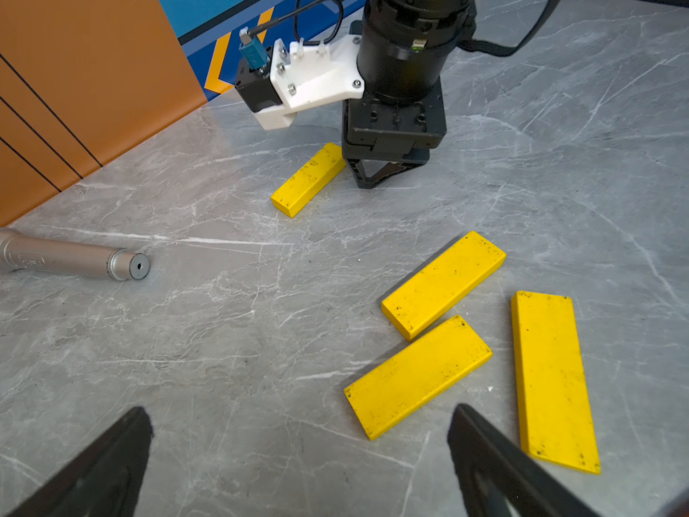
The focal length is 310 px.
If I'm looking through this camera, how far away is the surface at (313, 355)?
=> Around 0.233m.
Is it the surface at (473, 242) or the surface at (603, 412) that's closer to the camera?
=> The surface at (603, 412).
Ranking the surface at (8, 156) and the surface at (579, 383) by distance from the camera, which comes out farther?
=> The surface at (8, 156).
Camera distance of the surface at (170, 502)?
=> Around 0.194m.
